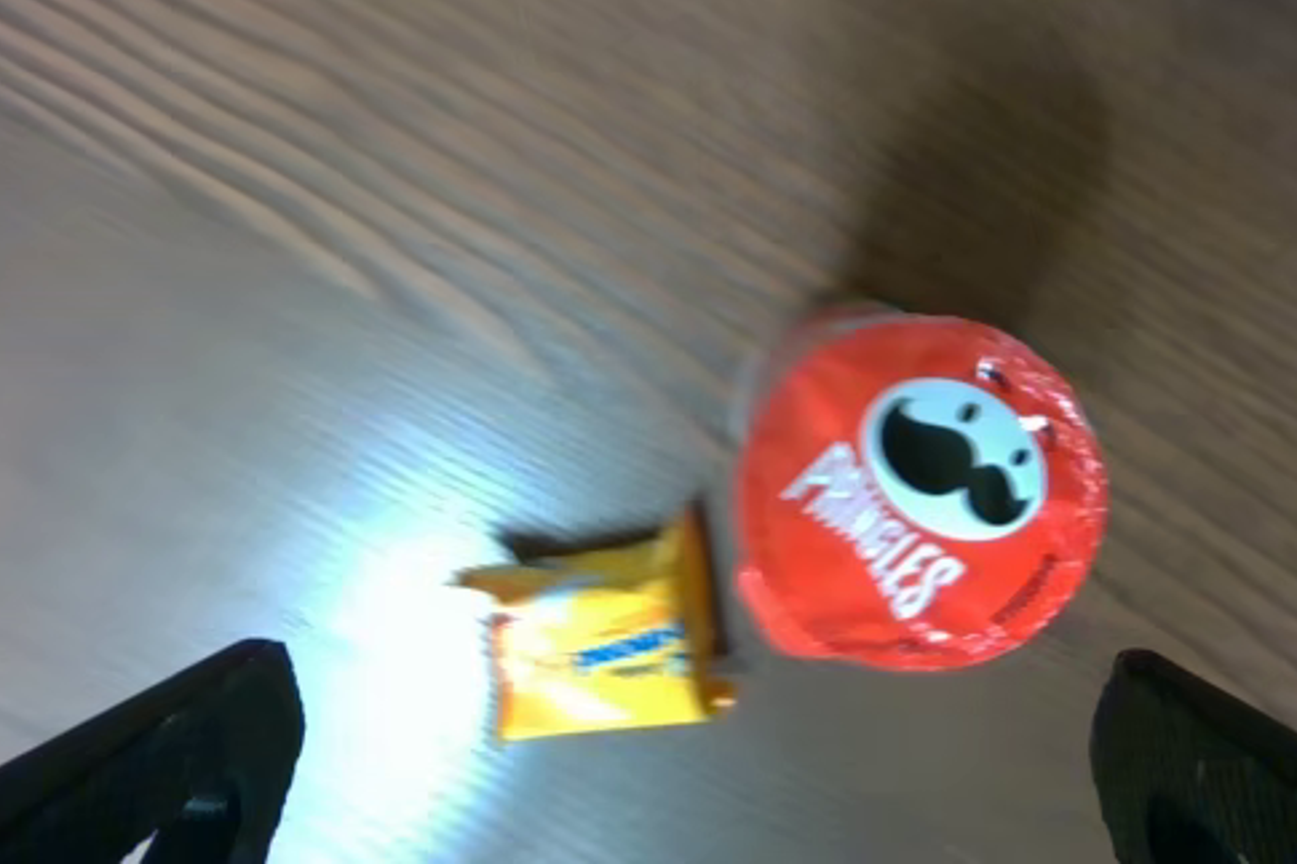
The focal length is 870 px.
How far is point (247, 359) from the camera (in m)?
0.272
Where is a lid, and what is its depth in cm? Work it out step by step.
Location: (918, 466)
Opposite edges: (738, 479), (1103, 507)
Apparent size = sqrt((1103 - 738)^2 + (507 - 479)^2) = 366 px
Physical size: about 6.9 cm
Distance = focal length * physical size / apparent size = 870 * 6.9 / 366 = 16.4 cm
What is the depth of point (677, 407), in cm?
26.7
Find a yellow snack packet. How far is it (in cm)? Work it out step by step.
Location: (605, 621)
Opposite edges: (496, 667), (711, 612)
Apparent size = sqrt((711 - 496)^2 + (667 - 612)^2) = 222 px
Physical size: about 6.5 cm
Distance = focal length * physical size / apparent size = 870 * 6.5 / 222 = 25.5 cm
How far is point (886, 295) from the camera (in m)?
0.259
